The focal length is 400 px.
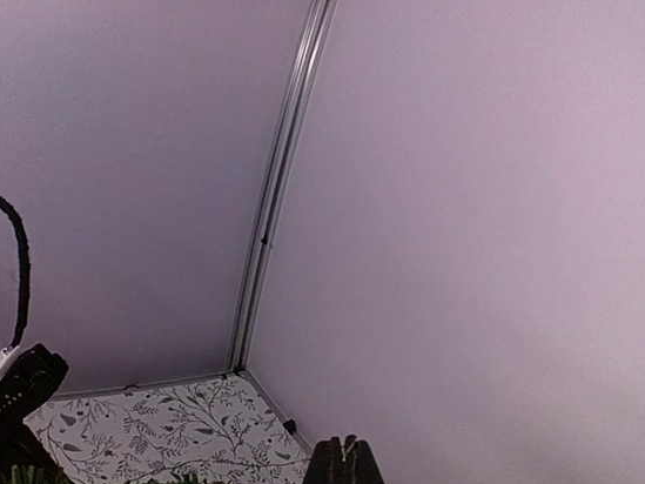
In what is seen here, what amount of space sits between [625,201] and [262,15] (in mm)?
572

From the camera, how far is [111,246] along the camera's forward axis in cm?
57.6

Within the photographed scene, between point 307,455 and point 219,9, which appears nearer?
point 219,9

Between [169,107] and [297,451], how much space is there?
22.95 inches

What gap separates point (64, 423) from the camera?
49.8 centimetres

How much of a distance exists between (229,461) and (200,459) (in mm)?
46

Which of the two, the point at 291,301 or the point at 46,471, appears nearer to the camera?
the point at 46,471

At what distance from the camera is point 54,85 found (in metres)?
0.435

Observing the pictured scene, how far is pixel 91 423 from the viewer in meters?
0.521

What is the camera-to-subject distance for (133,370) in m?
0.676

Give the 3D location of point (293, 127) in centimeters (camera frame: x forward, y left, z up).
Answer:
(67.0, 5.1, 19.6)

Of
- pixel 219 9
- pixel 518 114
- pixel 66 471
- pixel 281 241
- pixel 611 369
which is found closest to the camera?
pixel 611 369

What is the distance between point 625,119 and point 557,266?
0.160 m

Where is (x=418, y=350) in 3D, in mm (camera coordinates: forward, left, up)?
(474, -119, -134)

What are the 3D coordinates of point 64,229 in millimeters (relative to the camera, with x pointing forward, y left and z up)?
(518, 389, 21)

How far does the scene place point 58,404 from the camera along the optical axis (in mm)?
527

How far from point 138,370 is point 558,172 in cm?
74.4

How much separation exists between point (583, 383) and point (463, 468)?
187 mm

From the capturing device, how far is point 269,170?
0.694 metres

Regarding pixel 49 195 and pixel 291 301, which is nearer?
pixel 49 195

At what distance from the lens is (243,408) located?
2.207 ft

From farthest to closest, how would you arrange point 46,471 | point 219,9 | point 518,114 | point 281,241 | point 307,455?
1. point 281,241
2. point 307,455
3. point 219,9
4. point 518,114
5. point 46,471

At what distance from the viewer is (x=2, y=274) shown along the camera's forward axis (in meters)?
0.475
